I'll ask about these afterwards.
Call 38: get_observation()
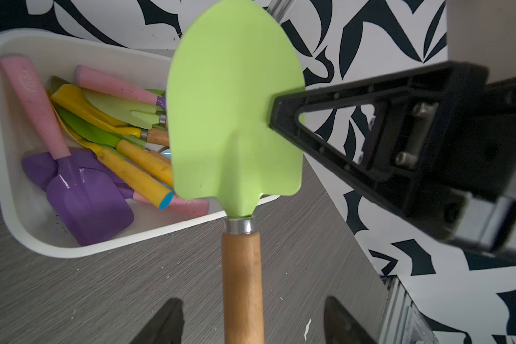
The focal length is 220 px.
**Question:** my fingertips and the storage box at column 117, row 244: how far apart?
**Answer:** Around 17.9 cm to the storage box at column 117, row 244.

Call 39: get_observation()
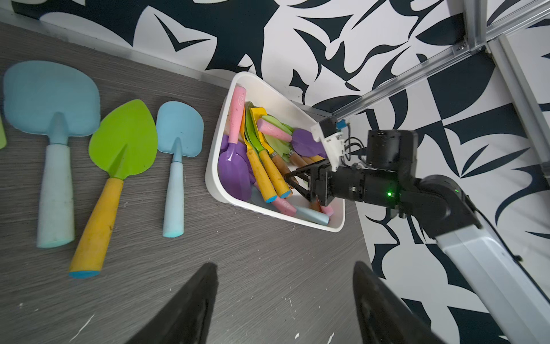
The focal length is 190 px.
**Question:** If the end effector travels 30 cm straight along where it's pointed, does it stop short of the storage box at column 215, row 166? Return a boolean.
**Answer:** False

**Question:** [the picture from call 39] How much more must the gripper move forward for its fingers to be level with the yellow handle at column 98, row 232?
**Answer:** Looks like 9.4 cm.

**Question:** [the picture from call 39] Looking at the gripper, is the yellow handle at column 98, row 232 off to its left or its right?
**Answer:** left

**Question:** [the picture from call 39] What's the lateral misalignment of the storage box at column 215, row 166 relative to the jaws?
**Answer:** About 9.4 cm to the left, I think.

